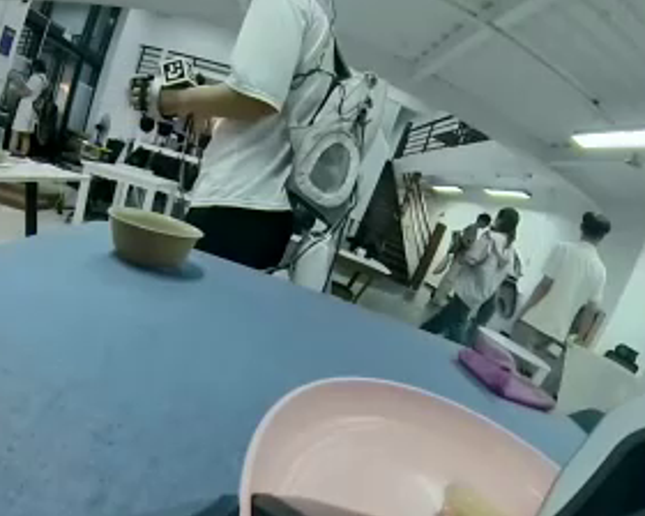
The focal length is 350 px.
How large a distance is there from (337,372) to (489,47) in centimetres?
336.3

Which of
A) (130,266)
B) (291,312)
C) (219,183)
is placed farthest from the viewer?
(219,183)

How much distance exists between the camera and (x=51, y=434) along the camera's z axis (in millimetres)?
104

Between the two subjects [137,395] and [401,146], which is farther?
[401,146]

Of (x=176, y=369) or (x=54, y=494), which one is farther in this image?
(x=176, y=369)

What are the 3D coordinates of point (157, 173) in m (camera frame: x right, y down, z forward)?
(-1.587, -0.889, 3.190)

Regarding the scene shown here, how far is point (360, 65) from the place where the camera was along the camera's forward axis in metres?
3.530

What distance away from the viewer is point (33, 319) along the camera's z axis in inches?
6.75

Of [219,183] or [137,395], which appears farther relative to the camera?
[219,183]

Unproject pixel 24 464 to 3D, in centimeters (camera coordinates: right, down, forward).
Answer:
(-11.0, 7.6, 8.4)

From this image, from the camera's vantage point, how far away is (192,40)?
154.78 inches

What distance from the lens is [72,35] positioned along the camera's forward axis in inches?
147.66

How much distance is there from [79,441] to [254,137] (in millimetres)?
741

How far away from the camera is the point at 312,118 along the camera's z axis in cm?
79.4

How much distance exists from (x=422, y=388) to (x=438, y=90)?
3.959m

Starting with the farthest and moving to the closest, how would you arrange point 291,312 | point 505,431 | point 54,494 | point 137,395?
point 291,312, point 505,431, point 137,395, point 54,494

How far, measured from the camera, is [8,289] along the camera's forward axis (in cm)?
18.8

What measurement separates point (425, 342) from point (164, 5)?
14.273 ft

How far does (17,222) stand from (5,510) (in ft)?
11.741

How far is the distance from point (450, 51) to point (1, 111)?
511.1 cm

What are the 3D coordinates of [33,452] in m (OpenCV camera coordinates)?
(-0.111, 0.074, 0.090)

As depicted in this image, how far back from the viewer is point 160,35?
3859mm

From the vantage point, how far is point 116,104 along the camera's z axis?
3.977 metres
